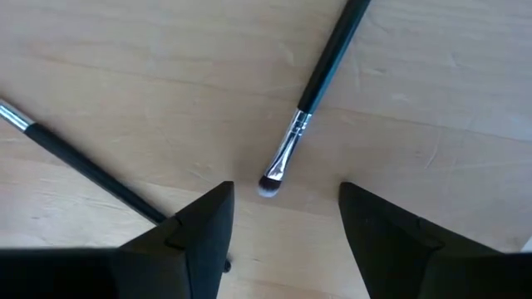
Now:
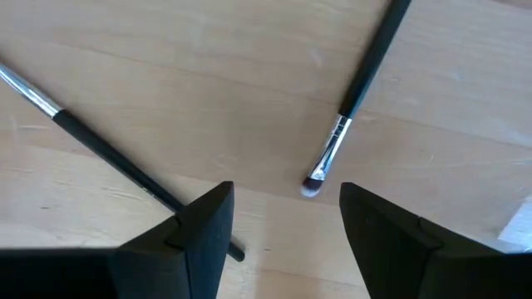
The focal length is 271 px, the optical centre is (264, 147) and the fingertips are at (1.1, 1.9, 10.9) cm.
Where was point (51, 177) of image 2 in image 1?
[36, 188]
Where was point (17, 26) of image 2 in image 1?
out of view
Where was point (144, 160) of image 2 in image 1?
[118, 170]
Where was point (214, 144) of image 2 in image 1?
[186, 151]
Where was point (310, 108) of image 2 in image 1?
[282, 109]
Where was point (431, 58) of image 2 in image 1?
[419, 45]
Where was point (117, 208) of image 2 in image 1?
[102, 217]
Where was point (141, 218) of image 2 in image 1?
[126, 227]
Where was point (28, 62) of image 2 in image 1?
out of view
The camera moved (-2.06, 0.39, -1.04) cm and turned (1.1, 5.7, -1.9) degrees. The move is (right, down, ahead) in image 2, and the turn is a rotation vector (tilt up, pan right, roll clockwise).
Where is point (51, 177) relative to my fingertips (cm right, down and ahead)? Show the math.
Match in image 1: (36, 188)
Lens distortion: small
Without the rotation = (36, 188) rotated by (-1.1, -5.7, 1.9) degrees = (-17, 189)
Parallax in x = -17 - 51 = -68 px
Pixels from centre = -17 - 264 = -281 px
Depth = (focal length * move right - pixels from centre * move ahead) / parallax = (271 * (-2.06) - (-281) * (-1.04)) / (-68) = (-558.26 - 292.24) / (-68) = -850.5 / (-68) = 12.5 cm
Right of the camera: about -10.0 cm
Down from the camera: about 1.4 cm
Offset = (right, down, depth) - fingertips = (-10.0, 1.4, 12.5) - (1.1, 1.9, 10.9) = (-11.1, -0.5, 1.6) cm
Between the fingers? no
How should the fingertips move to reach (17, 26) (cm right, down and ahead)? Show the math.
Match in image 1: out of view, so can't triangulate
Depth by eye: about 9.8 cm
Right of the camera = (x - centre x) * depth / focal length = (17 - 264) * 9.8 / 271 = -8.9 cm
Down from the camera = (y - centre y) * depth / focal length = (26 - 147) * 9.8 / 271 = -4.4 cm
Offset = (right, down, depth) - fingertips = (-8.9, -4.4, 9.8) - (1.1, 1.9, 10.9) = (-10.0, -6.3, -1.1) cm
Between the fingers? no
